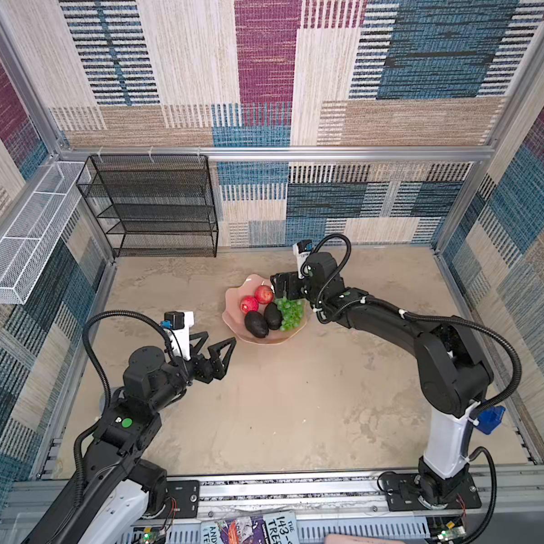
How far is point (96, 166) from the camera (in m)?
0.963
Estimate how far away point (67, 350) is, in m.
1.005
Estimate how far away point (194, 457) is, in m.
0.808
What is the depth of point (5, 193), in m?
0.776
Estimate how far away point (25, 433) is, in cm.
82.0
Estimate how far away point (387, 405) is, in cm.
88.5
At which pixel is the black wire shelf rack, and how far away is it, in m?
(142, 206), 1.124 m
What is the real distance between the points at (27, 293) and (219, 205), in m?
0.620
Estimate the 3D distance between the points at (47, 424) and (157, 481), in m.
0.440
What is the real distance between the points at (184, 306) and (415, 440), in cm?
73.6
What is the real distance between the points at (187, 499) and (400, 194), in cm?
103.8
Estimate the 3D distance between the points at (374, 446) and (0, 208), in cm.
101.3
